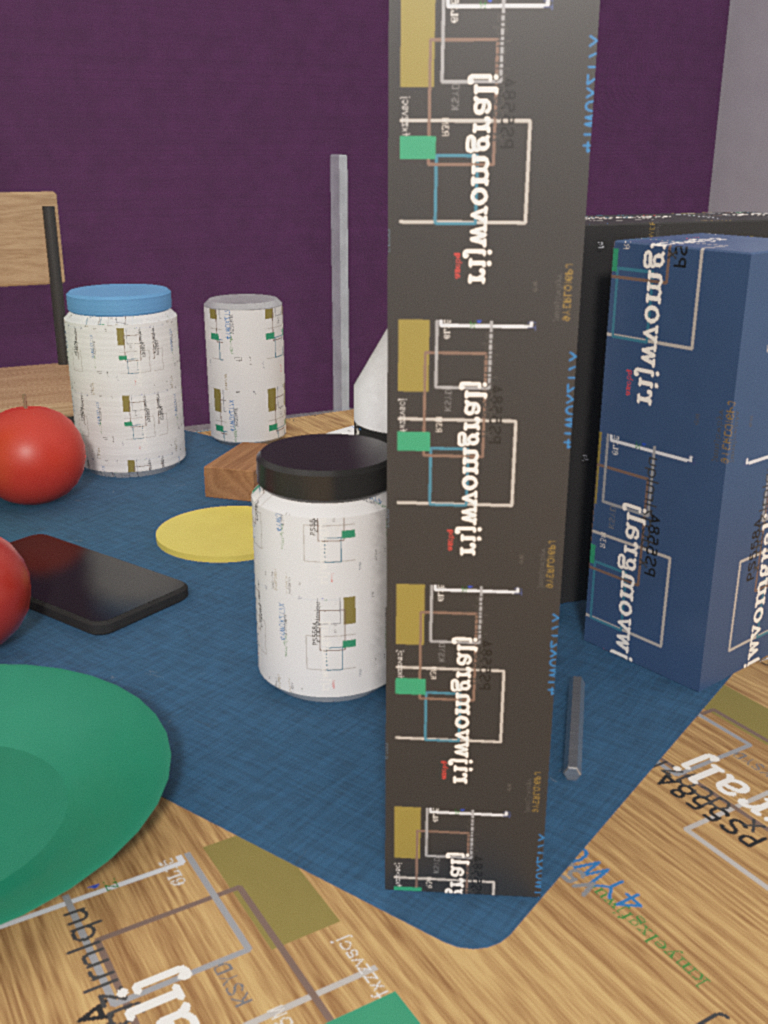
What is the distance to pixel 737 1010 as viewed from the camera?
0.32 metres

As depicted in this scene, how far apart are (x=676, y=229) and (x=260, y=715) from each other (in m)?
0.33

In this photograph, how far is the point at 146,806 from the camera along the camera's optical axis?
14.79 inches

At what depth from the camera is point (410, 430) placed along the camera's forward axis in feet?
1.01

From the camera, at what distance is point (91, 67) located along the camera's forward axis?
3.20 meters

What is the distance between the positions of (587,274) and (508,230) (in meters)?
0.26

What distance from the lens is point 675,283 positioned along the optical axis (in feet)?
1.50

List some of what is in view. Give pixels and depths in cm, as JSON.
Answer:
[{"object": "coaster", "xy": [209, 535], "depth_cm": 68.0}]

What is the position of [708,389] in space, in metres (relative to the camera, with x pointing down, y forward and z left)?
(-0.054, 0.455, -0.143)

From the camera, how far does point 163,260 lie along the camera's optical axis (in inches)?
136.81

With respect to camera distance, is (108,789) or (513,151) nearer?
(513,151)

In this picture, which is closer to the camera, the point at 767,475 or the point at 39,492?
the point at 767,475

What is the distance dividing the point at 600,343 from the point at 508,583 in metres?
0.26

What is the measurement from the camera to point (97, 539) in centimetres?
68.4

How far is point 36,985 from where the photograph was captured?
1.061 ft

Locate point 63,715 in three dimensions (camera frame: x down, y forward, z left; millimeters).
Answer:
(89, 450, 140)

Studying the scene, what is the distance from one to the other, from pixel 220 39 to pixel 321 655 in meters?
3.32

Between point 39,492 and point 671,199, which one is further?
point 671,199
